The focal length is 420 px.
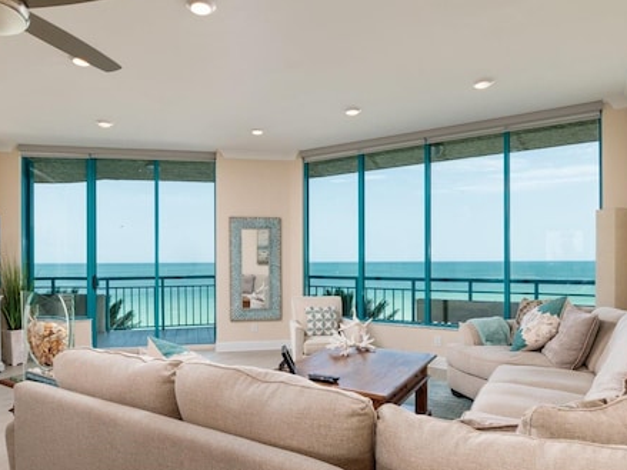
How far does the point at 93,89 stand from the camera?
3.59 m

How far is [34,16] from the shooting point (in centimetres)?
182

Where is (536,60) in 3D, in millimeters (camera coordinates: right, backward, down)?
(1674, -3393, -1311)

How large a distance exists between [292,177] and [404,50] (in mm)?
3121

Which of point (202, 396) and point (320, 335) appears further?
point (320, 335)

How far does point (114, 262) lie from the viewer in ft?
18.4

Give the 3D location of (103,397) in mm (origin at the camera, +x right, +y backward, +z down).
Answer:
(-805, -1501, 624)

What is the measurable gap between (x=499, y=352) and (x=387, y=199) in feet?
8.33

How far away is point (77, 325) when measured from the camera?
5239 millimetres

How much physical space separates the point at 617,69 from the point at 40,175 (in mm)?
6316

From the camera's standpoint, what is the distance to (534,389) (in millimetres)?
2626

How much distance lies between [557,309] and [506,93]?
1.97 metres

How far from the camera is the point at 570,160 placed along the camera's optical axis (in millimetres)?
4641

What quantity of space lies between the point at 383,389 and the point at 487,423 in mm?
1542

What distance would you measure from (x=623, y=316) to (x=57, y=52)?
4446mm

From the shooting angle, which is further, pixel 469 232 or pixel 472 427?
pixel 469 232

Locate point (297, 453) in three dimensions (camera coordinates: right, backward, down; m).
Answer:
(-0.05, -1.11, 0.60)

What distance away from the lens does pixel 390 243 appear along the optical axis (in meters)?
5.60

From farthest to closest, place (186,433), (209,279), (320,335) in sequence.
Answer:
1. (209,279)
2. (320,335)
3. (186,433)

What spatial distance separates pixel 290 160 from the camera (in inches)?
238

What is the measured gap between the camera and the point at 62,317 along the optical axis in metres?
2.23

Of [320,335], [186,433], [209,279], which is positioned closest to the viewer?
[186,433]

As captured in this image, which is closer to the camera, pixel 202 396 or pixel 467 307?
pixel 202 396
